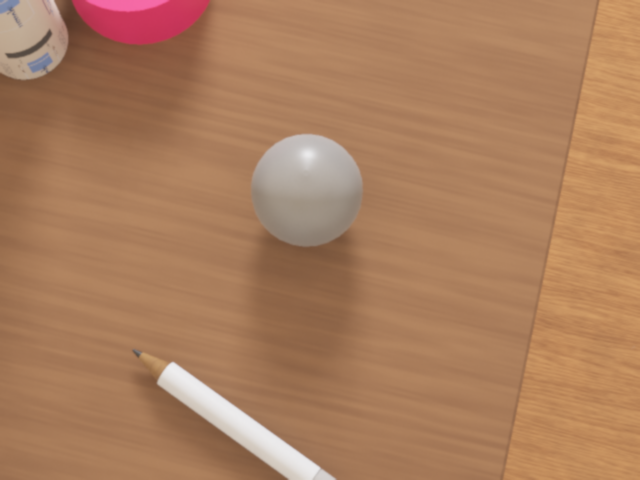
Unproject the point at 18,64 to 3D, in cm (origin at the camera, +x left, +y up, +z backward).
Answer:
(18.7, 10.9, -72.7)

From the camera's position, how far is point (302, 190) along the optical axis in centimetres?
66.6

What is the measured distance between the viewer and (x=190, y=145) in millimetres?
742

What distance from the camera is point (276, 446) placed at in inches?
26.71

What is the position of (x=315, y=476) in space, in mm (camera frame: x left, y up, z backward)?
(3, -136, -674)

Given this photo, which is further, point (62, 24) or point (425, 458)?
point (62, 24)

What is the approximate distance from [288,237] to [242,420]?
110 millimetres

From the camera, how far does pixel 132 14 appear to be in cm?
71.8

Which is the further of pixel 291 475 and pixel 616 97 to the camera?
pixel 616 97

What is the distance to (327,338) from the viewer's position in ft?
2.329

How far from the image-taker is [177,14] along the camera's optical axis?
73.8 cm

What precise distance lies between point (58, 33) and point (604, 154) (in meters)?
1.135

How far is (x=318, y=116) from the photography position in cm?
74.7

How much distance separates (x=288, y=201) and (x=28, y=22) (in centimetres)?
18.6

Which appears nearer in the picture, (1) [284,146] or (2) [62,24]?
(1) [284,146]

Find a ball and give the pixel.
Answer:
[306, 190]

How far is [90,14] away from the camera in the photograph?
29.01 inches

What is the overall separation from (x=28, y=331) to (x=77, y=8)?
0.686 ft
